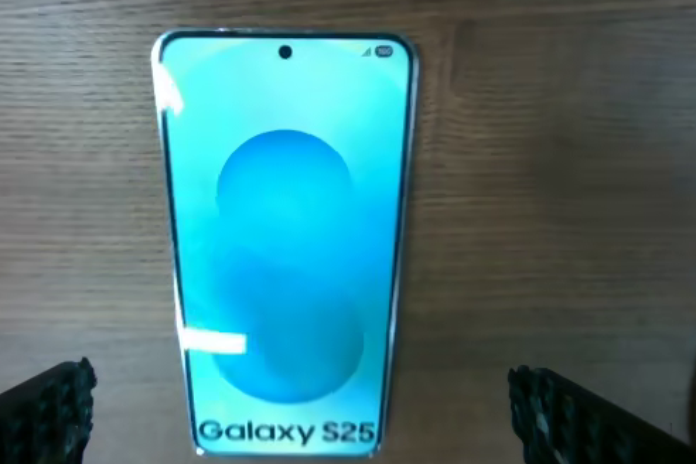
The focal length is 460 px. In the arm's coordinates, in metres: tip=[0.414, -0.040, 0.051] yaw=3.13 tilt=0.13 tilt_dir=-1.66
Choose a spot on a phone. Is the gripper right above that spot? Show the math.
Phone: at (280, 239)
Where the gripper would land: (306, 282)
Error right in the picture ≈ -0.007 m
Error up in the picture ≈ 0.014 m
Picture right, in the arm's axes = (cos(yaw), sin(yaw)) = (cos(3.13), sin(3.13)) = (-1.000, 0.012)
Picture up, in the arm's axes = (-sin(yaw), cos(yaw)) = (-0.012, -1.000)
Move = error right × picture right + error up × picture up = -0.007 × (-1.000, 0.012) + 0.014 × (-0.012, -1.000) = (0.007, -0.014) m
New position = tip + move = (0.414, -0.040) + (0.007, -0.014) = (0.421, -0.054) m
Distance to move = √(0.007² + (-0.014)²) = 0.016 m
Lined up (within 0.02 m)? 0.016 < 0.02, so yes
